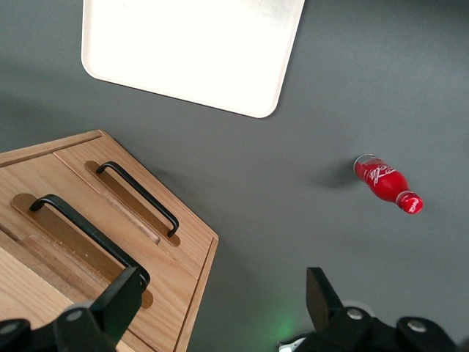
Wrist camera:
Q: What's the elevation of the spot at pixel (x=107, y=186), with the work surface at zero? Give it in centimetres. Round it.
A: 14 centimeters
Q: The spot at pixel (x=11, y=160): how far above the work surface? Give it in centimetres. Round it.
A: 24 centimeters
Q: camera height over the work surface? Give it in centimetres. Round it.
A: 56 centimeters
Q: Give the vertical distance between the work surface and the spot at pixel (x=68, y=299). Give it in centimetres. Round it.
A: 34 centimeters
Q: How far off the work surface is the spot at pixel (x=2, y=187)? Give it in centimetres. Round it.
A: 28 centimeters
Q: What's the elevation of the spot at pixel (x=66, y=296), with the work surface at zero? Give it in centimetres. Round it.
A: 34 centimeters
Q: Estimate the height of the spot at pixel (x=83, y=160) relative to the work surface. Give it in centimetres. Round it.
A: 13 centimeters
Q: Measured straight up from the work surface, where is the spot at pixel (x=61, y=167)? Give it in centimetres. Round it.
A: 18 centimeters
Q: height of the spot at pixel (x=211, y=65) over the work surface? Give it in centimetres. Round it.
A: 0 centimeters
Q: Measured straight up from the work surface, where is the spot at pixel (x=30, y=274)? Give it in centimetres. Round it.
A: 34 centimeters
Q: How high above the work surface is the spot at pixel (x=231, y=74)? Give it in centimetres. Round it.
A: 0 centimeters
